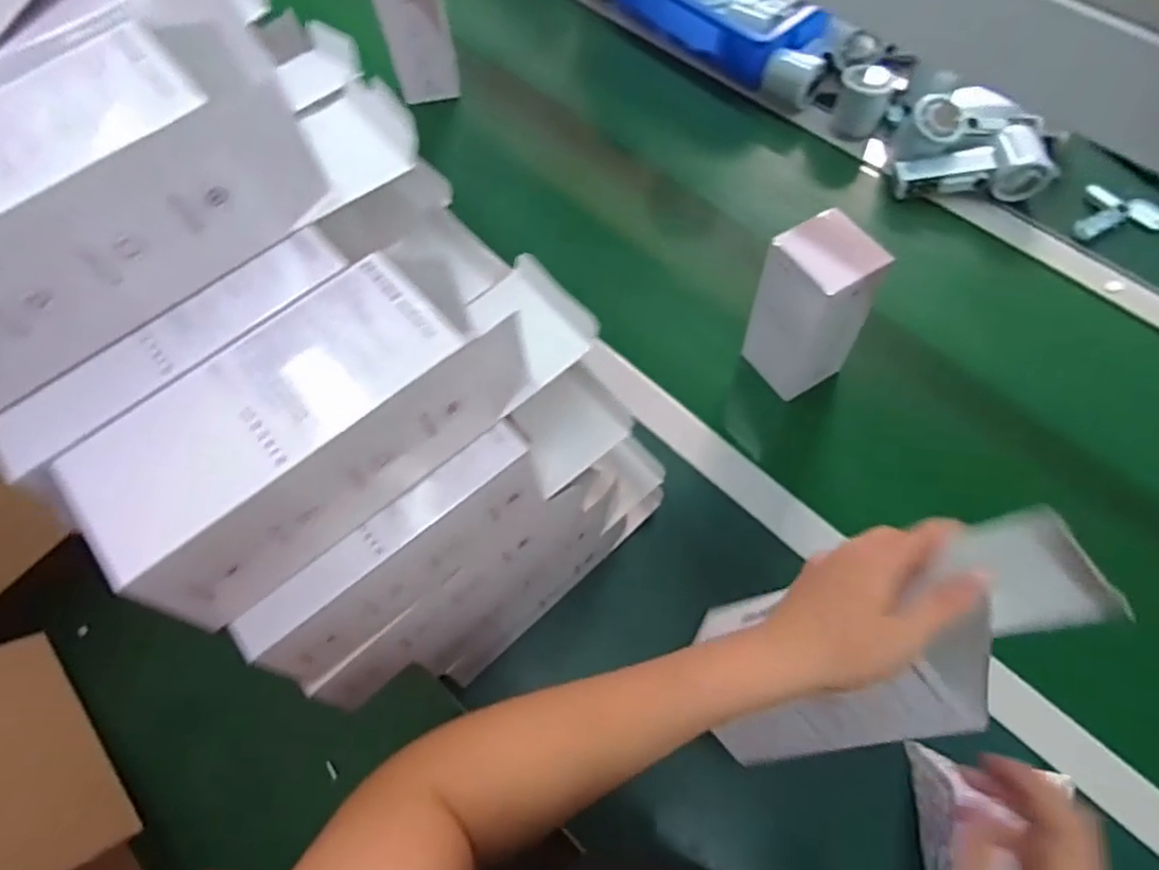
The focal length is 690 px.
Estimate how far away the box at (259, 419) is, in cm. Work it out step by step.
Edge pixels: (112, 590), (516, 321)
Real size: about 22.6 cm
Apparent size = sqrt((516 - 112)^2 + (590 - 321)^2) = 485 px
Depth = focal length * real size / apparent size = 690 * 22.6 / 485 = 32.2 cm
